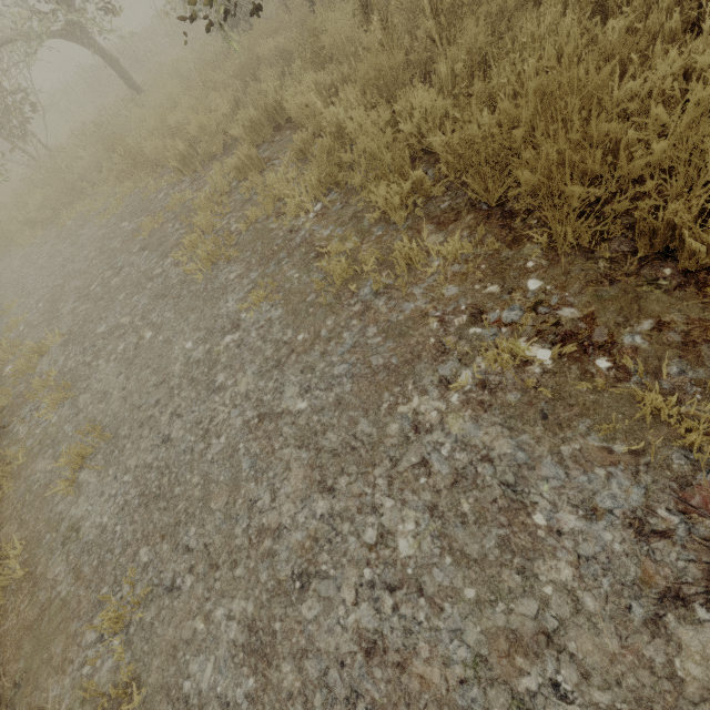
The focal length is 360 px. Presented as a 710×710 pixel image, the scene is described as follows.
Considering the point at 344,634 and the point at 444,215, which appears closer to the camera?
the point at 344,634

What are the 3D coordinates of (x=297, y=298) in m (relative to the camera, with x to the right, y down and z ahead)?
(-0.46, -0.45, 2.86)

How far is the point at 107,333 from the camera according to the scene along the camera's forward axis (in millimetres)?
4031

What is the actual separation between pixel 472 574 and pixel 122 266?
221 inches

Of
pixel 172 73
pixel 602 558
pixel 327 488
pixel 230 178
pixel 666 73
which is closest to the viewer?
pixel 602 558

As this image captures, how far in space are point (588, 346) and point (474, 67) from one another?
112 inches

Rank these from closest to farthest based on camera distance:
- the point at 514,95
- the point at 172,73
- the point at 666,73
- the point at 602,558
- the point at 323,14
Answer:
the point at 602,558 < the point at 666,73 < the point at 514,95 < the point at 323,14 < the point at 172,73

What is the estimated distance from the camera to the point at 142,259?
15.9 ft

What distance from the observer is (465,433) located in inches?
67.2

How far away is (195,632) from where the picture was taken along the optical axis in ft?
5.71

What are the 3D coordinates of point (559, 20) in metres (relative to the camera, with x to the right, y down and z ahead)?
(1.55, -2.53, 2.68)

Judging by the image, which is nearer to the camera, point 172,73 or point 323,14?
point 323,14

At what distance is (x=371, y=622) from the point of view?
4.77ft

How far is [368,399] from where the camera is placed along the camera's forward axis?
80.5 inches

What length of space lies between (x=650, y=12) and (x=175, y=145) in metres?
6.05

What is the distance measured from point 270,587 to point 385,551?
2.00 ft

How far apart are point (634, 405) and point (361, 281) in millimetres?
1783

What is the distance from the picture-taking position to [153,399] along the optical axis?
295cm

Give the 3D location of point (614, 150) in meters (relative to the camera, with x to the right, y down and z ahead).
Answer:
(1.53, -1.21, 2.10)

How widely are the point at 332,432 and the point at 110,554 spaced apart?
1647 mm

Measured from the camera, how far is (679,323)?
1.57m

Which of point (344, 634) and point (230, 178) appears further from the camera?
point (230, 178)

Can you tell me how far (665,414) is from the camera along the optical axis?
1.38 m
